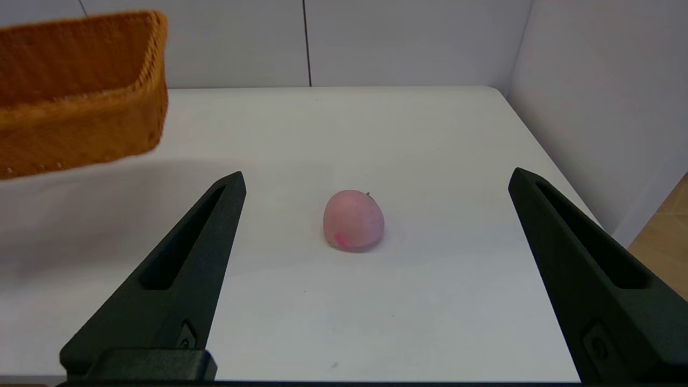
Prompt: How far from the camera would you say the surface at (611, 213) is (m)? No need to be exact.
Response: 0.39 metres

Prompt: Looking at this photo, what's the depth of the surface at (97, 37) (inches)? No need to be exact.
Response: 15 inches

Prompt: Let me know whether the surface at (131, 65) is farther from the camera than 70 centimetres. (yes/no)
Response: No

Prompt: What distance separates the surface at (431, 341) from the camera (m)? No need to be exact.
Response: 0.28 metres

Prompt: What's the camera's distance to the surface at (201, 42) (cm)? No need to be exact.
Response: 63 centimetres

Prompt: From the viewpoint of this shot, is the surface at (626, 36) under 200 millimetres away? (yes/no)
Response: No

